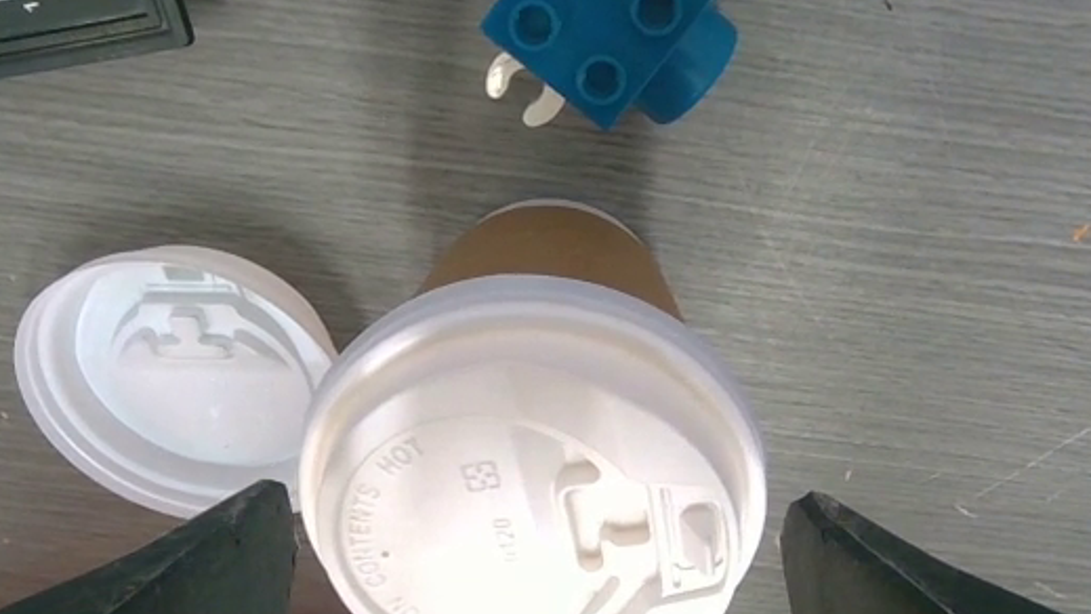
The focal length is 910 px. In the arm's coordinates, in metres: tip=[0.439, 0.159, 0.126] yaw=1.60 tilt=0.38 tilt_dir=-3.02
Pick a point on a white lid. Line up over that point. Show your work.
White lid: at (173, 348)
Where the gripper would land: (536, 502)
Gap right in the image ~ -0.107 m
Gap up in the image ~ -0.022 m (measured parallel to the ground, though from here the point appears above the landing spot)
Image right, in the arm's axes = (cos(yaw), sin(yaw)) = (cos(1.60), sin(1.60)) = (-0.029, 1.000)
Image up, in the arm's axes = (-sin(yaw), cos(yaw)) = (-1.000, -0.029)
Move = gap right * image right + gap up * image up = -0.107 * (-0.029, 1.000) + (-0.022) * (-1.000, -0.029) = (0.025, -0.106) m
New position = tip + move = (0.439, 0.159) + (0.025, -0.106) = (0.464, 0.053) m
Length of the move = sqrt(0.025**2 + (-0.106)**2) = 0.109 m
Lined up before moving (within 0.02 m)? 0.109 >= 0.02, so no
